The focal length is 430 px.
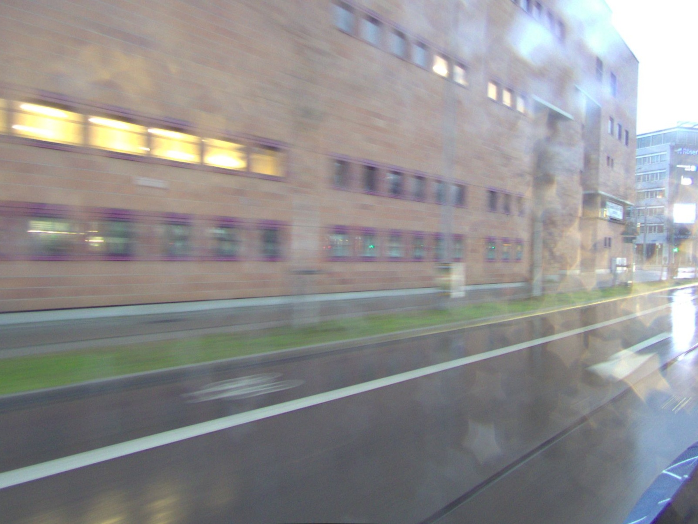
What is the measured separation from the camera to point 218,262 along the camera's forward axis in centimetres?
1011

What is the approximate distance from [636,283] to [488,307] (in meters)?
16.3

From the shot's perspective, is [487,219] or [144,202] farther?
[487,219]

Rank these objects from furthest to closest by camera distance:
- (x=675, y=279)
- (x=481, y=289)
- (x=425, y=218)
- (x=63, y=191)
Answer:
(x=675, y=279) → (x=481, y=289) → (x=425, y=218) → (x=63, y=191)

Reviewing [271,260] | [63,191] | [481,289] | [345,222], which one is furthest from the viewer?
[481,289]

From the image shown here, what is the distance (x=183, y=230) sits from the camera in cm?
974

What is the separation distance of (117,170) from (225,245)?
2914mm

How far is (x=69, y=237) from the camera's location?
8.19m

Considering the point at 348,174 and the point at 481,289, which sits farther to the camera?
the point at 481,289

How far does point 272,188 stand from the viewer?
11.0 m

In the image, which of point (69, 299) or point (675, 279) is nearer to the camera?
point (69, 299)

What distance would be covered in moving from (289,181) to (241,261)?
2442 millimetres

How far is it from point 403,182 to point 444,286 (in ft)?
14.1

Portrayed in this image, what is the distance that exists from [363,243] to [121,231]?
23.6 ft

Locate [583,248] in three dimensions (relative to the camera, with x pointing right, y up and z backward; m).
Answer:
(19.25, 1.09, -36.65)

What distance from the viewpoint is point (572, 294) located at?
16770 millimetres

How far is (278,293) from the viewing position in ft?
36.9

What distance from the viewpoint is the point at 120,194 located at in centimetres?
863

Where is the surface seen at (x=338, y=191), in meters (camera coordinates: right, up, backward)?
(-0.30, 1.96, -12.55)

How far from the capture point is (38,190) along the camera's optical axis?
302 inches

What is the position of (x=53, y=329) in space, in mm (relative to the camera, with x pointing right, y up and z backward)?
(-5362, -1181, -7644)

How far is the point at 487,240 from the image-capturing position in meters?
17.9

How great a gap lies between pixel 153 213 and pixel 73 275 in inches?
76.3
